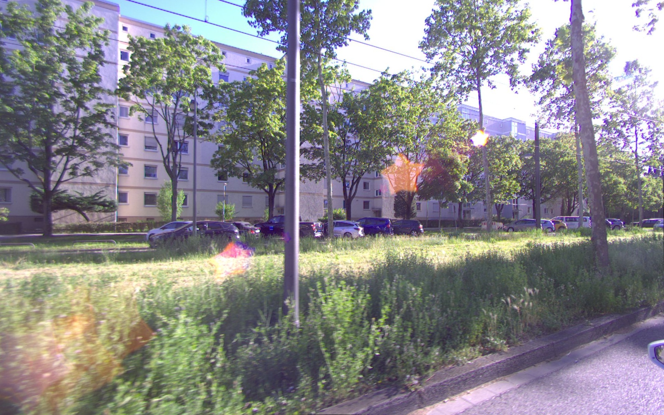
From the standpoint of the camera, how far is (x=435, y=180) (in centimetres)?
3184

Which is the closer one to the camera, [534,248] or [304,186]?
[534,248]

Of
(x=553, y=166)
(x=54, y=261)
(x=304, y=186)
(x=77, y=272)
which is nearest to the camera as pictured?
(x=77, y=272)

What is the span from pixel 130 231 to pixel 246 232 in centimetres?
1698

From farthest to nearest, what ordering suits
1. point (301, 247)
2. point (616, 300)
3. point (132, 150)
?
point (132, 150) > point (301, 247) > point (616, 300)

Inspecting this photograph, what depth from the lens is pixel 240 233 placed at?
13.8 m

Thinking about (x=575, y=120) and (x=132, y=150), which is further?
(x=132, y=150)

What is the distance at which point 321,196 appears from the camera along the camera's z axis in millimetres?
43921

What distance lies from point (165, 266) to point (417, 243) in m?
11.0

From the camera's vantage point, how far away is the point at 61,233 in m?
24.0

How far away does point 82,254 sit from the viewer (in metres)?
11.3

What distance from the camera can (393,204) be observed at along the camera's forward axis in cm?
4821

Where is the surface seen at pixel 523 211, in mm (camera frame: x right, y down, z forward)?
(38741, 324, 69703)

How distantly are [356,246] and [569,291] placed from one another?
9067 millimetres

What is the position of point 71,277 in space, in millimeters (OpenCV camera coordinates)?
(-5581, 1371, 7210)

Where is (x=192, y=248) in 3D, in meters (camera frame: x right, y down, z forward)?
(-4.90, 1.26, 11.73)

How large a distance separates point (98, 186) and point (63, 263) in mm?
26584

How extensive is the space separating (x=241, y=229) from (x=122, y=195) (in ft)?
86.8

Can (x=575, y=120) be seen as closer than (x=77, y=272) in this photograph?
Yes

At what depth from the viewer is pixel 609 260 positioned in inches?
238

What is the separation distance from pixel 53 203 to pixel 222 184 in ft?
50.8

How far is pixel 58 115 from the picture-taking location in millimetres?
25212

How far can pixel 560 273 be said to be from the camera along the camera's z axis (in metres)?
5.71
